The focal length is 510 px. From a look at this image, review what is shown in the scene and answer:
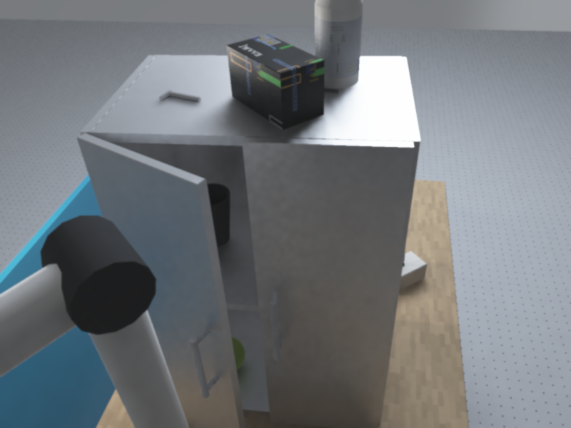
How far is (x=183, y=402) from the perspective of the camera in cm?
94.2

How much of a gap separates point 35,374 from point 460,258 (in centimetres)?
179.5

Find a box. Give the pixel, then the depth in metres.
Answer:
[277, 80], 0.606 metres

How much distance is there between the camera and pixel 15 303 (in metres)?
0.37

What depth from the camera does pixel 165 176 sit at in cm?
57.9

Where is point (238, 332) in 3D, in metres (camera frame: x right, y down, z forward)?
(-0.108, 0.272, 1.169)

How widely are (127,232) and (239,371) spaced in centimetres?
50.4

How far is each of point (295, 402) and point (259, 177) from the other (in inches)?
19.76

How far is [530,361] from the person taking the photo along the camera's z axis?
6.260 ft

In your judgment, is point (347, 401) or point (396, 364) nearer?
point (347, 401)

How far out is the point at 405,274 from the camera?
1.25 m

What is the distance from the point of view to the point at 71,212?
145.3cm

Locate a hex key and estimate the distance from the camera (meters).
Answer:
[179, 95], 0.722 meters

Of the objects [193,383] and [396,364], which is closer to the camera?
[193,383]

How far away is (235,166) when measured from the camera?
38.70 inches

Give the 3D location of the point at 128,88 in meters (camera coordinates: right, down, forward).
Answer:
(-0.234, -0.186, 0.760)

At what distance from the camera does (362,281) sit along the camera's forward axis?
740mm

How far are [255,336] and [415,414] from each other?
377 mm

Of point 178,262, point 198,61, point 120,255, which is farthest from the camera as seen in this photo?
point 198,61
